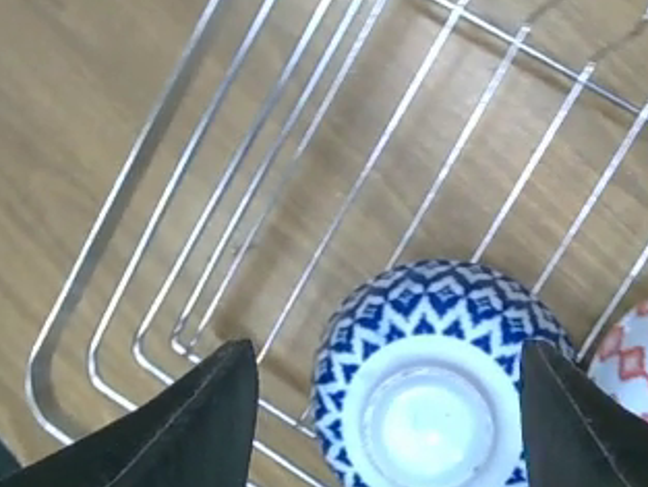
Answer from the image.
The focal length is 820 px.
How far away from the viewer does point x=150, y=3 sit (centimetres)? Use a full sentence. The distance between the lens and point x=150, y=3 is 40.6 cm.
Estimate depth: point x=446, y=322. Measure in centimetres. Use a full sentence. From the lens, point x=446, y=322 is about 30.4 cm away.
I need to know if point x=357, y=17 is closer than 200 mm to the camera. No
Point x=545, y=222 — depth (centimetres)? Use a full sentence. Point x=545, y=222 sits 36.0 cm from the camera.
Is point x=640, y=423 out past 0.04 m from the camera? Yes
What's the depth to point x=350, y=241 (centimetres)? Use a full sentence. The distance between the lens and point x=350, y=241 is 38.4 cm.
